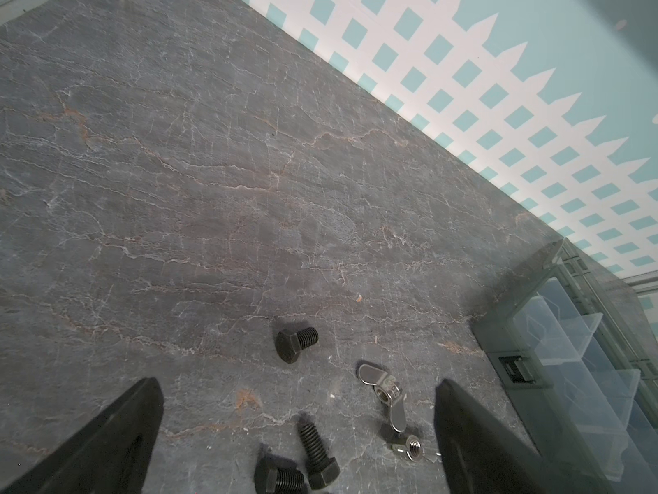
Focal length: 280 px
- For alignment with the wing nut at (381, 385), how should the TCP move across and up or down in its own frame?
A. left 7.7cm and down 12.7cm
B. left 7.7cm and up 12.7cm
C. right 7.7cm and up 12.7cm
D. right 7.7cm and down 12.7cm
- D
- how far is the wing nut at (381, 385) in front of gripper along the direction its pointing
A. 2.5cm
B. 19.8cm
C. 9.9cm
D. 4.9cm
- C
